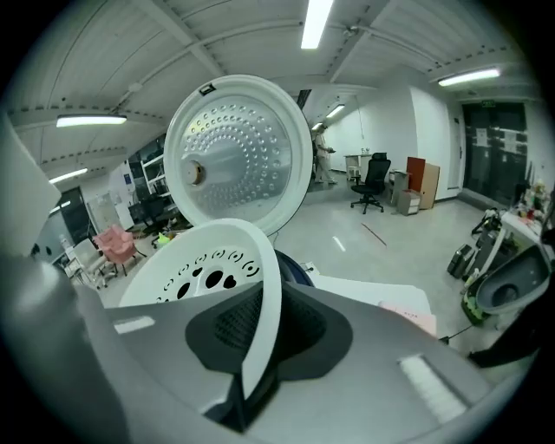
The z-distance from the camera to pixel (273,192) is 8 in.
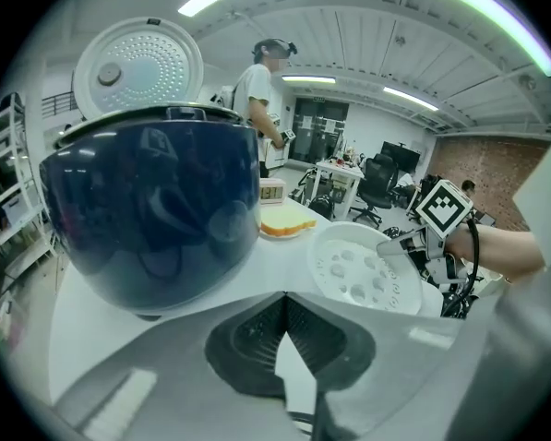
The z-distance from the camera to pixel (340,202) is 103 in.
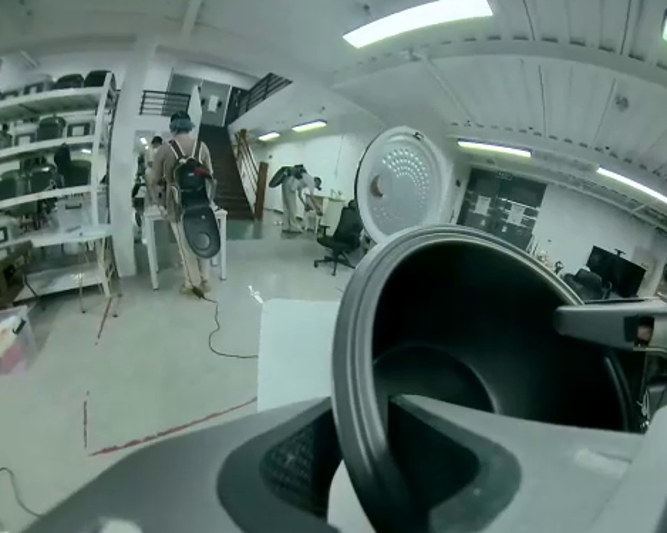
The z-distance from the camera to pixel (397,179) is 17 in.
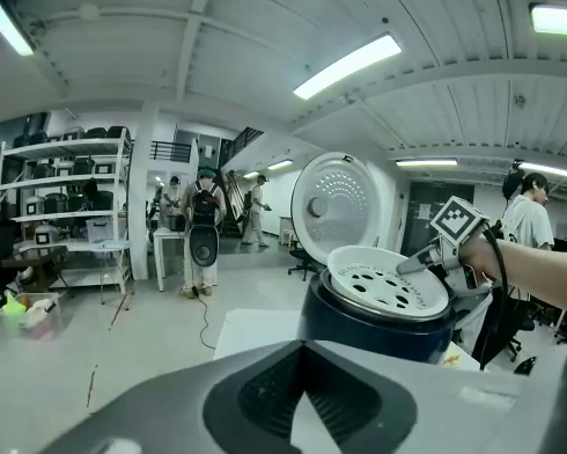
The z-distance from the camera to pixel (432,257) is 10 in.
